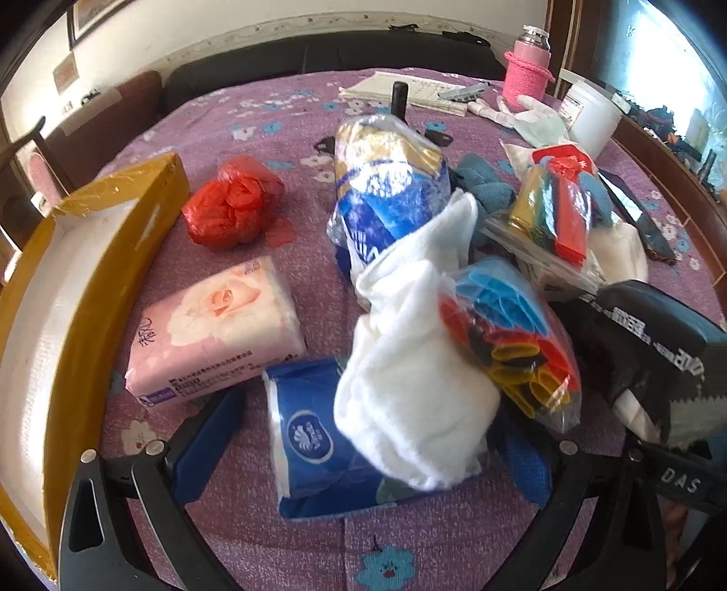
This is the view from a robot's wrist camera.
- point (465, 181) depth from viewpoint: 5.4 inches
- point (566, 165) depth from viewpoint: 5.7 inches
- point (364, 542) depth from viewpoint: 3.1 inches
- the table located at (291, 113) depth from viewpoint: 11.5 inches
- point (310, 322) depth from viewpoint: 5.2 inches
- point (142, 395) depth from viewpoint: 3.2 inches
